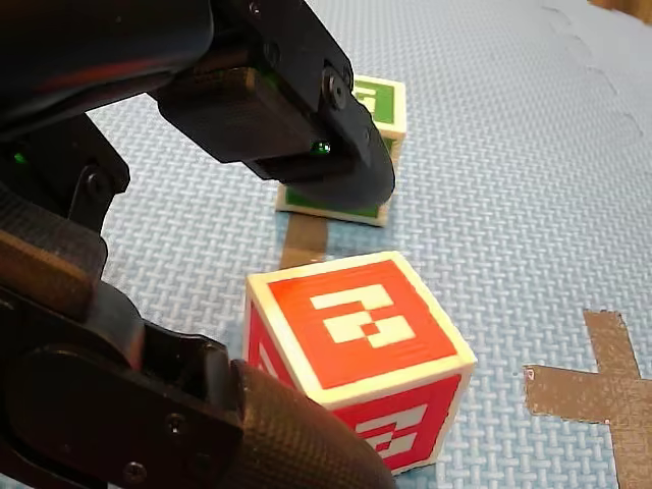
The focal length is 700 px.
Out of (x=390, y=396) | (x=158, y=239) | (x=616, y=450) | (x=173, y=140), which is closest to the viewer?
(x=390, y=396)

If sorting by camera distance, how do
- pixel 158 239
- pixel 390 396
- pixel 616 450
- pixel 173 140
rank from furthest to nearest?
pixel 173 140
pixel 158 239
pixel 616 450
pixel 390 396

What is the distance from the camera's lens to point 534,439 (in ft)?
0.470

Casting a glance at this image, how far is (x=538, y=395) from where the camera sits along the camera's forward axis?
0.153 meters

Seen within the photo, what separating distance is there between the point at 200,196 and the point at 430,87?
124 mm

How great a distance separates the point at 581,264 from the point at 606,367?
42mm

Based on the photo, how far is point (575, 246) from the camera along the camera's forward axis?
0.198m

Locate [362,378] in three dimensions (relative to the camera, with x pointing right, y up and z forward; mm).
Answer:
(14, -16, 112)

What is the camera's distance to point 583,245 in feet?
0.652

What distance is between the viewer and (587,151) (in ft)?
0.802

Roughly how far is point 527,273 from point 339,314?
0.088 m

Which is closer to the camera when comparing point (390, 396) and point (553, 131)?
point (390, 396)

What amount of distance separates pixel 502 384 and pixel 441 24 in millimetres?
235

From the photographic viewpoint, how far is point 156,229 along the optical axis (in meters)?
0.187

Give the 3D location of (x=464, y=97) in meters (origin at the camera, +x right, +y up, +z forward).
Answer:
(0.076, 0.074, 0.268)

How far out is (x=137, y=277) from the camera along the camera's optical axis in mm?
172

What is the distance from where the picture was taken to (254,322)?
0.128 m

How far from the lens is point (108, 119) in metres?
0.231

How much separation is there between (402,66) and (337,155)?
0.168 meters

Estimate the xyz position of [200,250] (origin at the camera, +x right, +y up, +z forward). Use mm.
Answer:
(-20, 7, 181)

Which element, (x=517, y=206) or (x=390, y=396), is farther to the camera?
(x=517, y=206)

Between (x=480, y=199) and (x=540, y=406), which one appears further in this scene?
(x=480, y=199)
